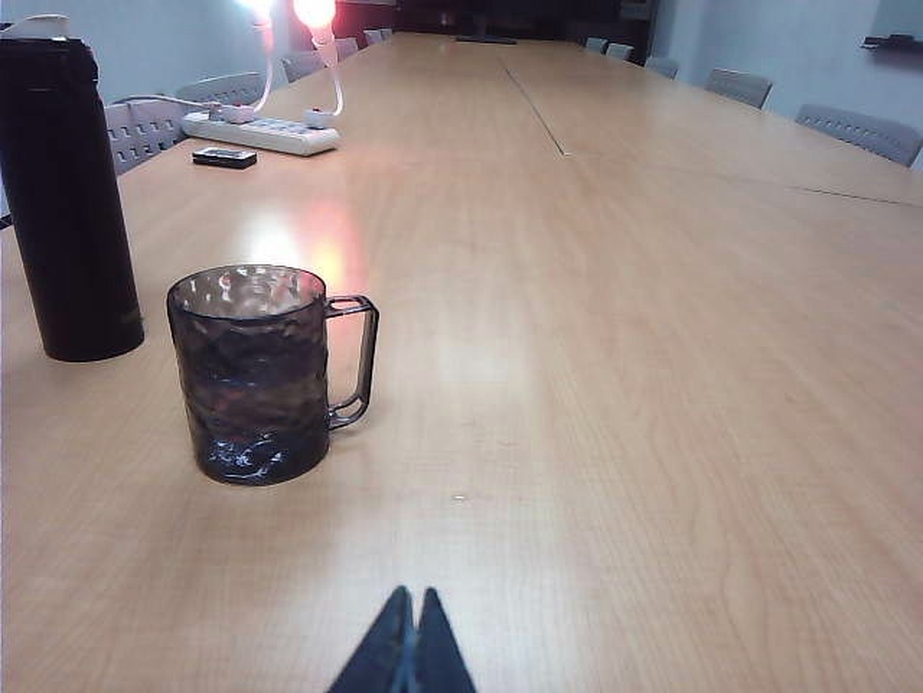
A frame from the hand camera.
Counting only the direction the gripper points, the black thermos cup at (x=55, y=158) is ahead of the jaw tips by 33.3 centimeters.
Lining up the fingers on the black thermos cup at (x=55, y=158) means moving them 24.2 centimeters to the left and 2.4 centimeters up.
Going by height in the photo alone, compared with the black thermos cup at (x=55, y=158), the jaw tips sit lower.
